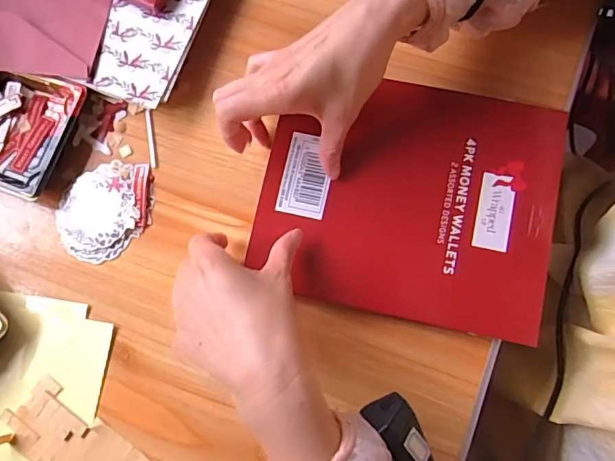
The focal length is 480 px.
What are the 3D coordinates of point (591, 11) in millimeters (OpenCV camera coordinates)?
(245, -189, 418)

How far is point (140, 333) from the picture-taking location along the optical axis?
0.41 metres

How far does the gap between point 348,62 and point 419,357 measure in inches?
9.06

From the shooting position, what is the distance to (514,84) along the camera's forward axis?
42.0cm

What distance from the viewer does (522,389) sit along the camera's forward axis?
17.31 inches

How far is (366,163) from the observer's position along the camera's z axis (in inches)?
15.86

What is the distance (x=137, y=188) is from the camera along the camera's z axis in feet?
1.43

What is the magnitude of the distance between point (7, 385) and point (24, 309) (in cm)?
6.4

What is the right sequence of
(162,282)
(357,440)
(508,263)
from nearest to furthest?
(357,440)
(508,263)
(162,282)

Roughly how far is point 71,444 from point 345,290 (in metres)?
0.26

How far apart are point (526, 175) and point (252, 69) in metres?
0.24

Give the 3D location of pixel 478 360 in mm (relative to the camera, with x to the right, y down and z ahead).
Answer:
(133, 101, 376)

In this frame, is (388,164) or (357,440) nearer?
(357,440)

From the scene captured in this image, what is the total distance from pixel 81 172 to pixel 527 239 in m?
0.39

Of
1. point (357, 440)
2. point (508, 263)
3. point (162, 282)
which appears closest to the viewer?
point (357, 440)

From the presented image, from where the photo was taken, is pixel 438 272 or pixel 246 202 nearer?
pixel 438 272

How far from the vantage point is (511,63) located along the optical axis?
1.391 feet

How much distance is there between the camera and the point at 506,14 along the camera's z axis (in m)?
0.36

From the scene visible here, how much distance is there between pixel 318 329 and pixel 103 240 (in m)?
0.20

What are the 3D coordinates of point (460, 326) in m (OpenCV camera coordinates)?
(0.118, 0.074, 0.374)

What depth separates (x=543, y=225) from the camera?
1.258 ft

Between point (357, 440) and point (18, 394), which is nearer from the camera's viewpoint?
point (357, 440)

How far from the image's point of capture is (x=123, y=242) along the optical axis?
0.43 meters
